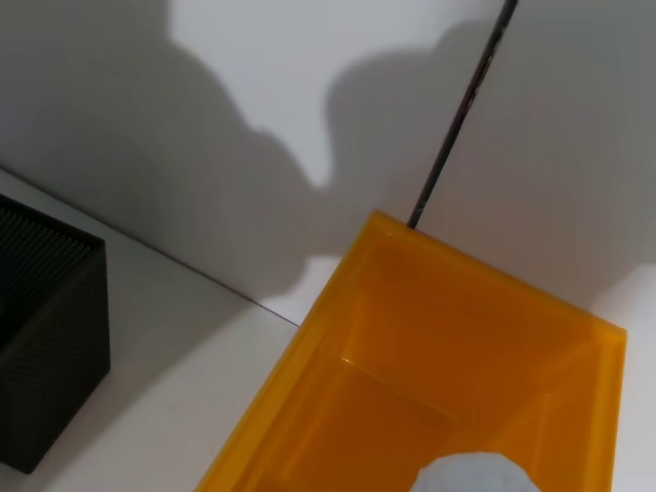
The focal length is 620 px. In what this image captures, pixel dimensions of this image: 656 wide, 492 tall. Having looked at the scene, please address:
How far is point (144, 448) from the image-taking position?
13.16 inches

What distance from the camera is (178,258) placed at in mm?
421

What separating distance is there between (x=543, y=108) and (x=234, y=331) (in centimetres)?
23.4

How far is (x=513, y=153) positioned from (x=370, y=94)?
0.07 metres

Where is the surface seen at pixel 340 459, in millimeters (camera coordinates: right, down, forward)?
(3, 120, 353)

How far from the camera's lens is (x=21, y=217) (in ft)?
0.96

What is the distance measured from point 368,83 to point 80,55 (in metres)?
0.17

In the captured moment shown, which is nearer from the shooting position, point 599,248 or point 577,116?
point 577,116

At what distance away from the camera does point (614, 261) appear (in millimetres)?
302

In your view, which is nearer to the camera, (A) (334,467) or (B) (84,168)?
(A) (334,467)

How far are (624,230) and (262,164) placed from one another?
0.18 meters

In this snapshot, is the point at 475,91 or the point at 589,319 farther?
the point at 589,319

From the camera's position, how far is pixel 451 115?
0.28 meters

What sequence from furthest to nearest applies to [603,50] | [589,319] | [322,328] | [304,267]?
1. [304,267]
2. [589,319]
3. [322,328]
4. [603,50]

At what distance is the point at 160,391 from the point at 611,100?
0.908ft

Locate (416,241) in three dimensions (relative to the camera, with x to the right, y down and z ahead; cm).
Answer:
(4.2, -0.3, 31.9)

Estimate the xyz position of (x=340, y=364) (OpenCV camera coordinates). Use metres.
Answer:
(0.004, 0.074, 0.394)

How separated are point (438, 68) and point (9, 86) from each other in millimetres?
274

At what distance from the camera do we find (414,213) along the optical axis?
32.3cm

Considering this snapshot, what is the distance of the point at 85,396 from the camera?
13.44 inches

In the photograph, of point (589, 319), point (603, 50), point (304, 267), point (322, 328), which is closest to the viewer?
point (603, 50)

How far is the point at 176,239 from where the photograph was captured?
0.41 metres

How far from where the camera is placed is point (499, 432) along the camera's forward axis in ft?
1.23
